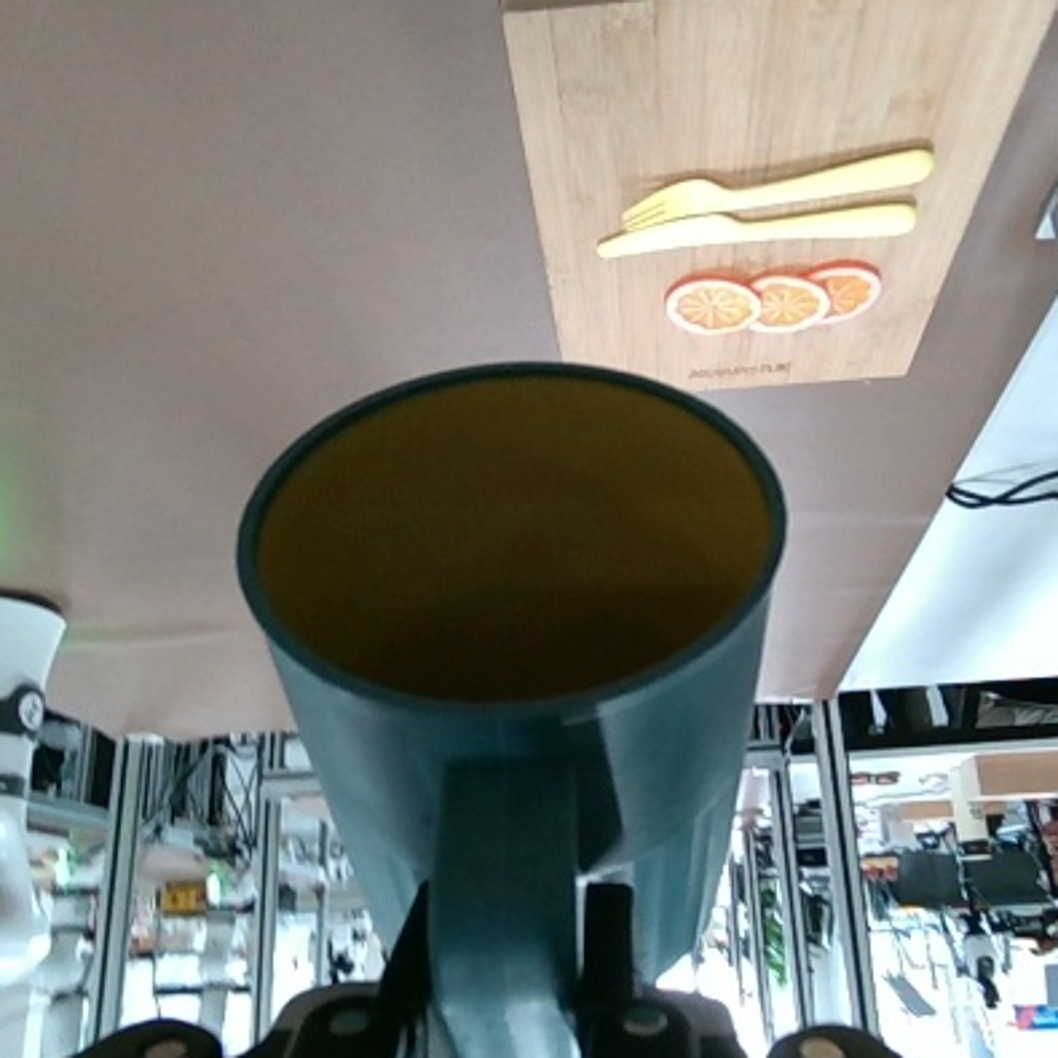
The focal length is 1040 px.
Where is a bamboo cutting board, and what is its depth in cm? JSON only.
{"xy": [735, 79], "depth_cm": 47.4}
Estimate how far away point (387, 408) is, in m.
0.176
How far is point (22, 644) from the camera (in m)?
1.090
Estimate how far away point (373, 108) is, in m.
0.502
